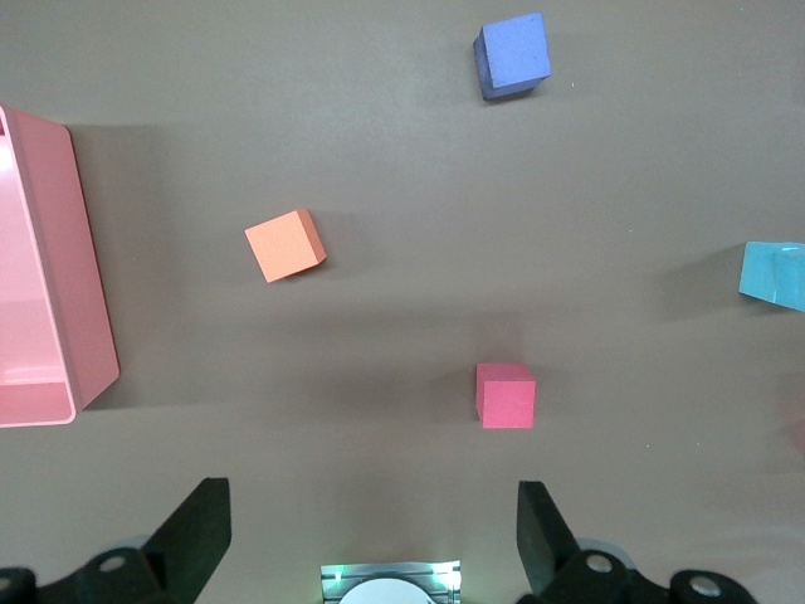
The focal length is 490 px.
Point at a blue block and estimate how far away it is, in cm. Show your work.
Pixel: (512, 62)
Endpoints: (477, 63), (547, 48)
Span in the image = sqrt((547 - 477)^2 + (63 - 48)^2) = 72 px
Actual span: about 7.0 cm
Distance = focal length * actual span / span in the image = 490 * 7.0 / 72 = 47.6 cm
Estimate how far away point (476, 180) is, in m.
0.56
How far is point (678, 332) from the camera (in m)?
0.60
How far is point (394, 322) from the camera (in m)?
0.59
